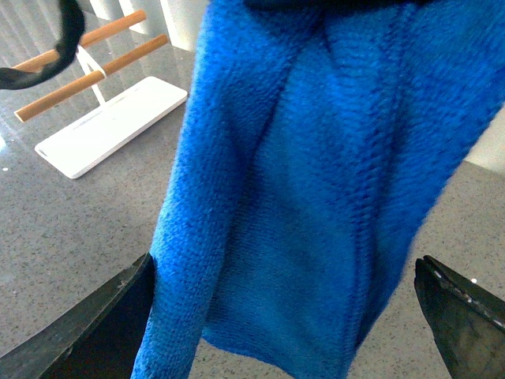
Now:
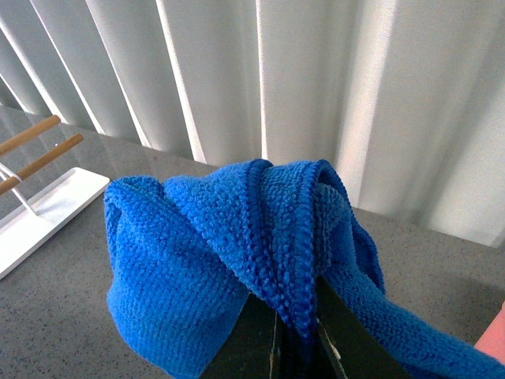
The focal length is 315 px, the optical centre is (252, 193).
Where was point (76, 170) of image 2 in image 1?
[152, 79]
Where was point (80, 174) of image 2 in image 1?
[157, 83]
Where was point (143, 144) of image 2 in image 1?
hidden
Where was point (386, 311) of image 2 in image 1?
on the gripper
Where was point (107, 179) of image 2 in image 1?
[185, 92]
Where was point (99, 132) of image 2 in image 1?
[173, 44]
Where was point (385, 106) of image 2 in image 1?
out of view
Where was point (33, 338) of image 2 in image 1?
[112, 236]
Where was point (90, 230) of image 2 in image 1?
[167, 141]
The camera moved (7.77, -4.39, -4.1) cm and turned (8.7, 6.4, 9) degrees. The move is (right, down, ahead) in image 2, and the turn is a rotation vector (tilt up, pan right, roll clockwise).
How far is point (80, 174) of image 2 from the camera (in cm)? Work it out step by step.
Match in image 1: (157, 83)
Lens distortion: small
With the camera's turn undone = (157, 83) rotated by (-8.7, -6.4, -9) degrees = (109, 149)
Shift in x = 109 - 80 = 29 px
Pixels from centre = 109 - 252 = -143 px
Depth = (focal length · move right - pixels from centre · move ahead) / shift = (315 · 7.77 - (-143) · (-4.1)) / 29 = (2447.55 - 586.3) / 29 = 1861.25 / 29 = 64.2 cm
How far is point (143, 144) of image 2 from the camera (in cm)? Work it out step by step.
Match in image 1: hidden, so can't triangulate
Estimated depth ≈ 72.7 cm
